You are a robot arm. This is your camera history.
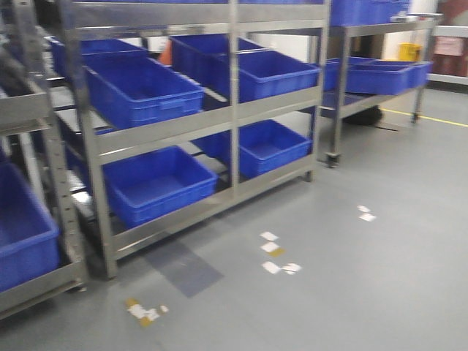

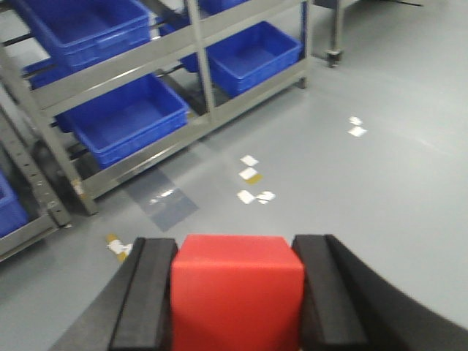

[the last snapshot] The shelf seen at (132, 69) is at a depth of 46 in.
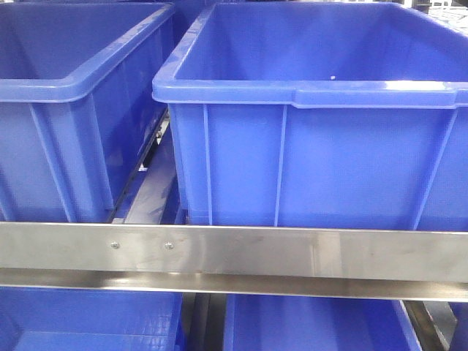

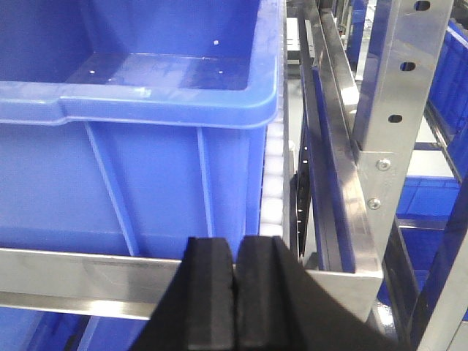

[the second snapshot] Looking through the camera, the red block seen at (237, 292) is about 4 in away.
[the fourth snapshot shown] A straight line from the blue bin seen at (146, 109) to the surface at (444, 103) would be 31 in long.
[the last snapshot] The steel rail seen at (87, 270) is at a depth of 12 in.
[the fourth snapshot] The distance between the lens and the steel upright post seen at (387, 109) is 14 in.
